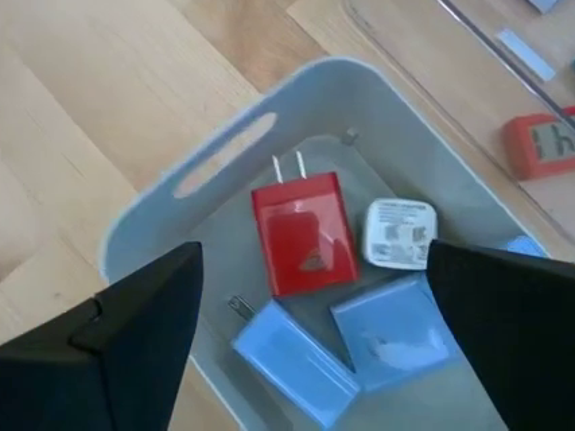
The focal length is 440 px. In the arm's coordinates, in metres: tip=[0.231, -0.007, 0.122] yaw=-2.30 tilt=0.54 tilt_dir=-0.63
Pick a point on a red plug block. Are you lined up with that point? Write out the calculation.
Red plug block: pixel (302, 236)
Going straight down, the gripper lands at: (314, 264)
Error right in the image ≈ -0.006 m
Error up in the image ≈ 0.014 m
Image right, in the arm's axes = (cos(yaw), sin(yaw)) = (cos(-2.30), sin(-2.30)) = (-0.666, -0.746)
Image up, in the arm's axes = (-sin(yaw), cos(yaw)) = (0.746, -0.666)
Move = error right × image right + error up × image up = -0.006 × (-0.666, -0.746) + 0.014 × (0.746, -0.666) = (0.014, -0.005) m
Target = tip + move = (0.231, -0.007) + (0.014, -0.005) = (0.245, -0.012) m
Length of the move = √(0.014² + (-0.005)²) = 0.015 m
Lined up (within 0.02 m)? 0.015 < 0.02, so yes
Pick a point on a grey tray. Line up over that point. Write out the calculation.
Grey tray: pixel (174, 202)
Going straight down, the gripper lands at: (314, 264)
Error right in the image ≈ -0.062 m
Error up in the image ≈ 0.027 m
Image right, in the arm's axes = (cos(yaw), sin(yaw)) = (cos(-2.30), sin(-2.30)) = (-0.666, -0.746)
Image up, in the arm's axes = (-sin(yaw), cos(yaw)) = (0.746, -0.666)
Move = error right × image right + error up × image up = -0.062 × (-0.666, -0.746) + 0.027 × (0.746, -0.666) = (0.061, 0.028) m
Target = tip + move = (0.231, -0.007) + (0.061, 0.028) = (0.292, 0.021) m
Length of the move = √(0.061² + 0.028²) = 0.067 m
Lined up to begin with (within 0.02 m)? 0.067 ≥ 0.02, so no
